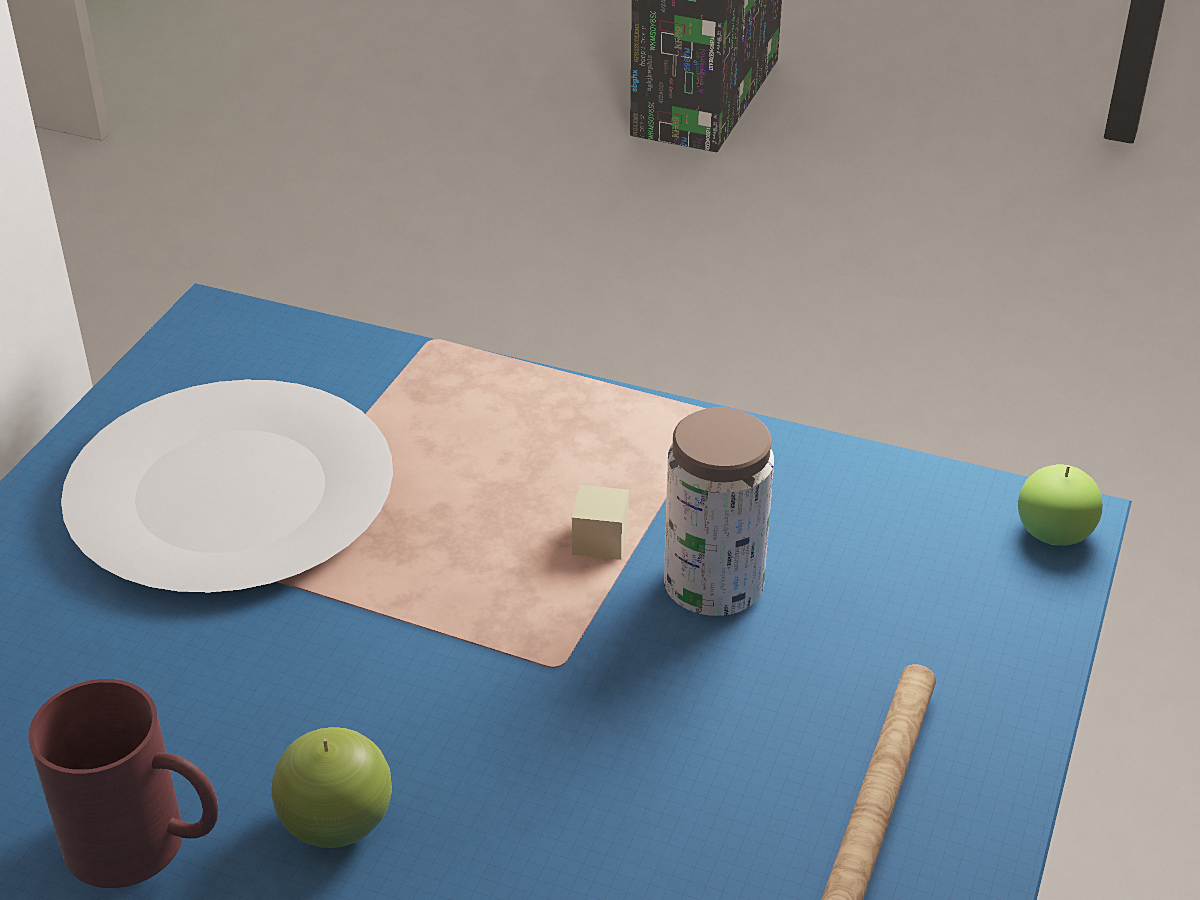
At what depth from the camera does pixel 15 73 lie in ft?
5.328

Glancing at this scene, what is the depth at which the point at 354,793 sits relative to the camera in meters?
1.152

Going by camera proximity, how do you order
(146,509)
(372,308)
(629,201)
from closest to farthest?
1. (146,509)
2. (372,308)
3. (629,201)

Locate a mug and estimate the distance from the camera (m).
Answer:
[120,799], 1.118 m

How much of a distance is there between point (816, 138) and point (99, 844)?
2605 millimetres

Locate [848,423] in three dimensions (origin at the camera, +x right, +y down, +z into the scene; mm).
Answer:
(385, -41, 2814)

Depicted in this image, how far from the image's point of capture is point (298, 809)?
45.29 inches

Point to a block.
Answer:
(600, 522)

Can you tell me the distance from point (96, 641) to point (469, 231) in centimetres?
197.6

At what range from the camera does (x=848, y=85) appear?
3.655m

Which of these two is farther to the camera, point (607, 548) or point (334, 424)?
point (334, 424)

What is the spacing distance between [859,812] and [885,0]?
3.057m

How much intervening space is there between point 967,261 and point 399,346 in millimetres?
1762

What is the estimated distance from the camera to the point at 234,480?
4.822 ft

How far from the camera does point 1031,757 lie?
1.252 m

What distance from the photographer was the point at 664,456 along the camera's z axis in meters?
1.500

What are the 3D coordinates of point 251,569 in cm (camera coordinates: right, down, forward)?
(-26.4, 9.1, 137.7)

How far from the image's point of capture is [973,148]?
3.463 m

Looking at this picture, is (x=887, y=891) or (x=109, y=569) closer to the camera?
(x=887, y=891)
